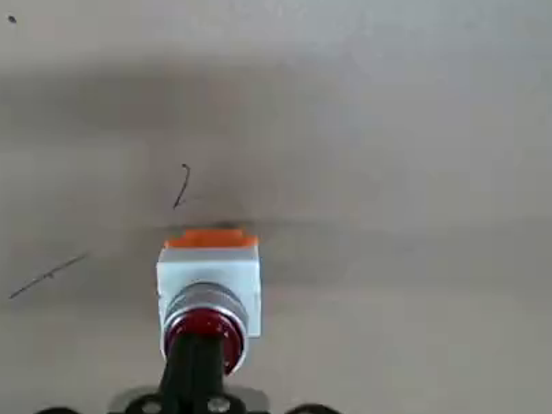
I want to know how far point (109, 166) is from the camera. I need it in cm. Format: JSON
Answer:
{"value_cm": 22.3}
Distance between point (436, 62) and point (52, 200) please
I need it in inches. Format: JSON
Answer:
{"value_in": 6.8}
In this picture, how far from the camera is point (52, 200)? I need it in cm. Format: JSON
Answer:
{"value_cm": 22.6}
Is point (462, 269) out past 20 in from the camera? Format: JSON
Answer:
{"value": false}
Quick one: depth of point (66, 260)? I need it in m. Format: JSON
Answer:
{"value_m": 0.234}
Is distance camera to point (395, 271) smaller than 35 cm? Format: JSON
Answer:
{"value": true}
